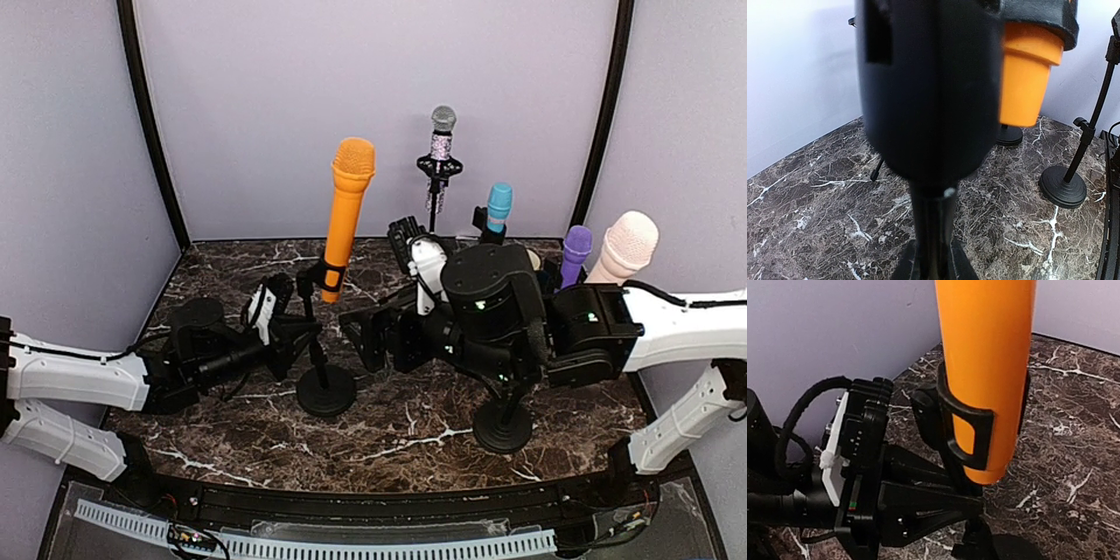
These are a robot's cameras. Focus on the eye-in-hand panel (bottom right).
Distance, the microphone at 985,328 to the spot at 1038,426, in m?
0.474 m
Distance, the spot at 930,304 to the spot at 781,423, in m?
0.471 m
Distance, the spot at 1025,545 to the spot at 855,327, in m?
0.561 m
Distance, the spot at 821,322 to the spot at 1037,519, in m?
0.547 m
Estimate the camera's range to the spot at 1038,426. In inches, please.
21.5 in
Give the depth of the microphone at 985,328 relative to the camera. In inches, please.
4.0 in
